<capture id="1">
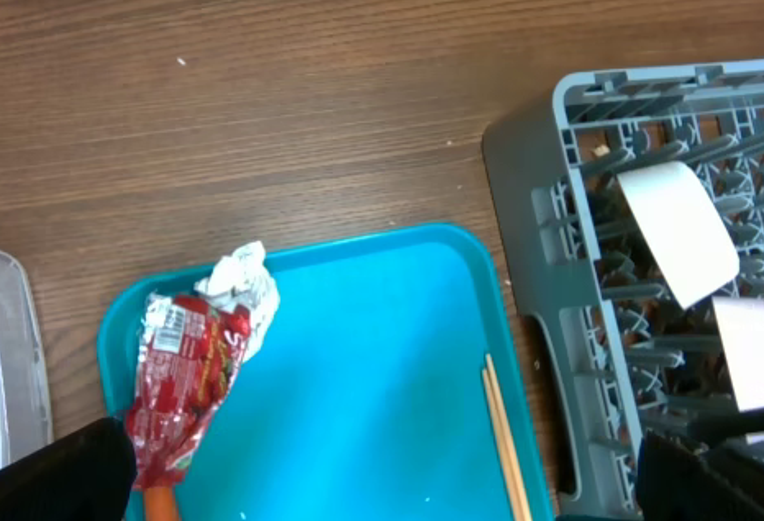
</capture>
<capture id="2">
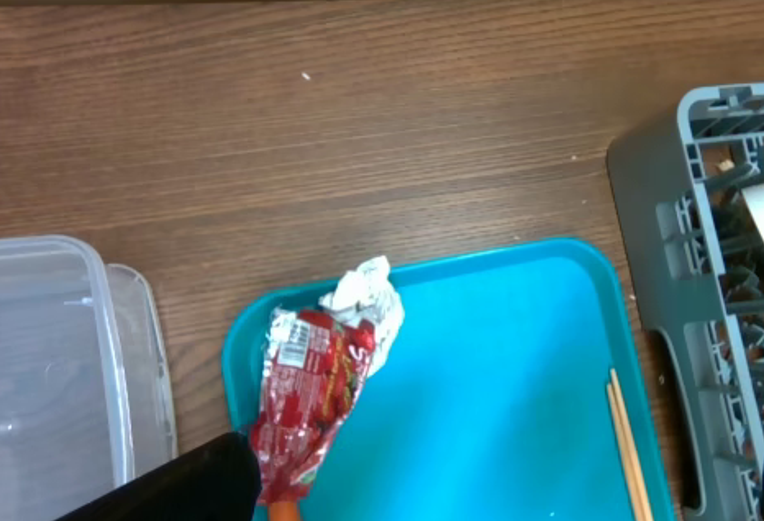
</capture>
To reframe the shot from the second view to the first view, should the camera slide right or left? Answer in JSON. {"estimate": "right"}
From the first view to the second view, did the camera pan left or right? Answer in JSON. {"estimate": "left"}
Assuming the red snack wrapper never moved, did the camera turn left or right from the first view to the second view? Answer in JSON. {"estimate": "left"}
